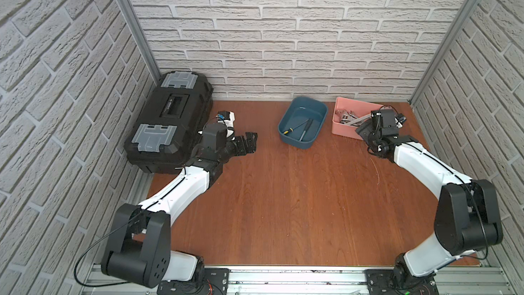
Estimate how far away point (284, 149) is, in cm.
105.8
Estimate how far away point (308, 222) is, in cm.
87.4
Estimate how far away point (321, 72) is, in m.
1.155
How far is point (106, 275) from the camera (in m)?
0.434
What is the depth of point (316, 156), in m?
1.037
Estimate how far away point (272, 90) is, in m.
1.231
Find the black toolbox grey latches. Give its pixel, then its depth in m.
(164, 137), 0.866 m
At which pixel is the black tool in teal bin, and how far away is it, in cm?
(306, 121), 114.3 cm
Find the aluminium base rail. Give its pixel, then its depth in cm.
(281, 286), 76.5 cm
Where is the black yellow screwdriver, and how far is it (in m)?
(289, 130), 1.105 m
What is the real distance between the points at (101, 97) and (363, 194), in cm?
93.3
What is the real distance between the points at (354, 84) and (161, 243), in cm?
102.6
